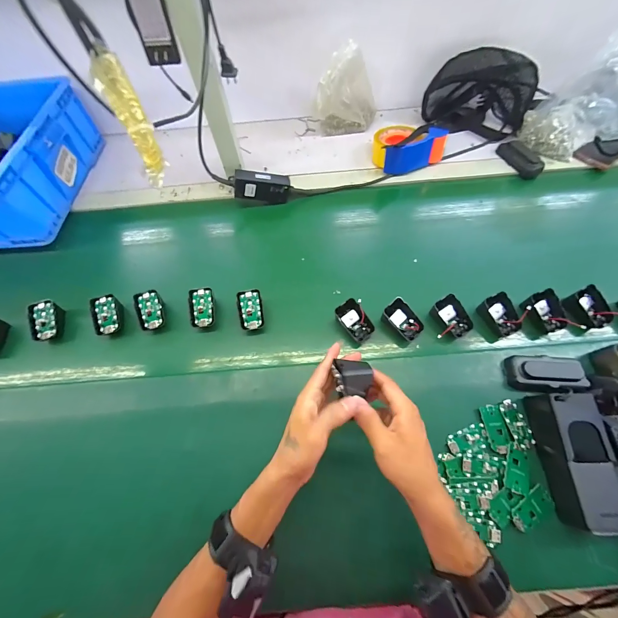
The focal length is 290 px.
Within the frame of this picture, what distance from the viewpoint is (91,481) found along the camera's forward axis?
1.414 ft

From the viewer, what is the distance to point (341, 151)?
2.378ft

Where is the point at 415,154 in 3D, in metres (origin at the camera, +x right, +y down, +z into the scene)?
(0.235, -0.343, 0.639)

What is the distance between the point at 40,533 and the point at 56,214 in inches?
23.49

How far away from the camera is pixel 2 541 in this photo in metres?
0.393

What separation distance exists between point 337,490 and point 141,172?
812 millimetres

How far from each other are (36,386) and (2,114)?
124.5 centimetres

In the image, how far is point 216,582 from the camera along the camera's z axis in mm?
303

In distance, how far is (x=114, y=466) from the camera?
0.440 m

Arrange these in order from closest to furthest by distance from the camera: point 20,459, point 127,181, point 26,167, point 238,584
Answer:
1. point 238,584
2. point 20,459
3. point 26,167
4. point 127,181

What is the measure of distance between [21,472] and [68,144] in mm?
679

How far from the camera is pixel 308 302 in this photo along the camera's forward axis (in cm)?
76.0

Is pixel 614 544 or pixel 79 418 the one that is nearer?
pixel 614 544

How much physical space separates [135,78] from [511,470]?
1.185 m

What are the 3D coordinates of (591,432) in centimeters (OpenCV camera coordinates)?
(36.1, 15.7, 36.8)

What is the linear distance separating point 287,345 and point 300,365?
260 millimetres

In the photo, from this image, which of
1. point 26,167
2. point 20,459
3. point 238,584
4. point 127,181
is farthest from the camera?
point 127,181

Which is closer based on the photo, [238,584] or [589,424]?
[238,584]

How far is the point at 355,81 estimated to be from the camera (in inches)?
26.31

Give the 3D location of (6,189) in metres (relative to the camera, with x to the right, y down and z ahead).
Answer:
(-0.558, -0.220, 0.533)

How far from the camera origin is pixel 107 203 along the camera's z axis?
665 millimetres

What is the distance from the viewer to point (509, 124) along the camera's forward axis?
71.9 centimetres

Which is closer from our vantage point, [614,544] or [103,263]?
[614,544]
